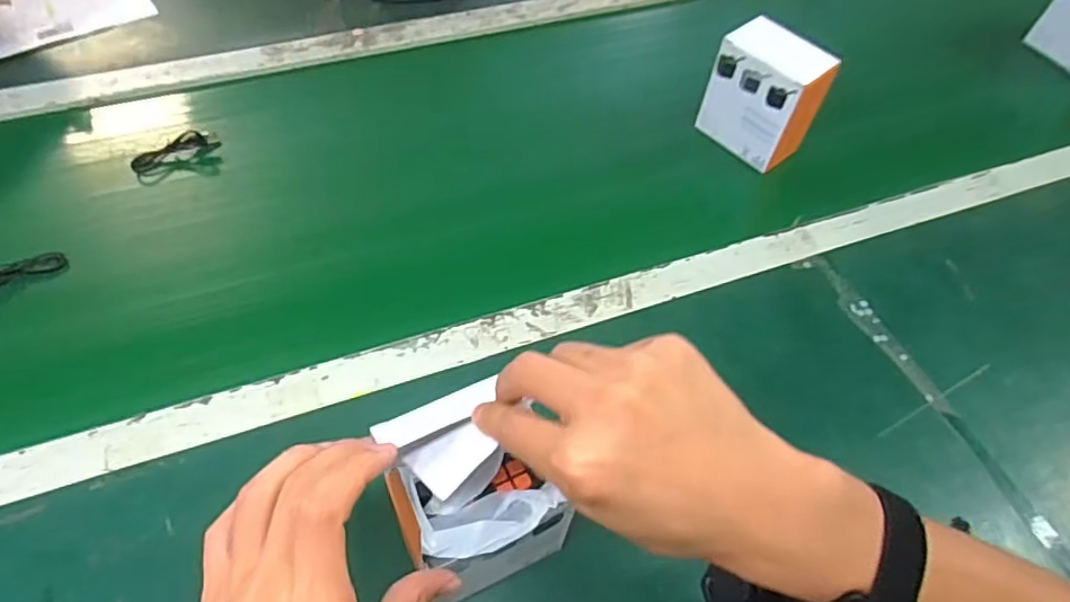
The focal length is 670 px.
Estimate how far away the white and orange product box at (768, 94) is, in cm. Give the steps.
Opposite edges: (795, 33), (728, 152)
Actual size ~ 14.6 cm
Size in pixels = sqrt((795 - 728)**2 + (152 - 33)**2) = 137 px
Distance = focal length * actual size / size in pixels = 670 * 14.6 / 137 = 71.4 cm
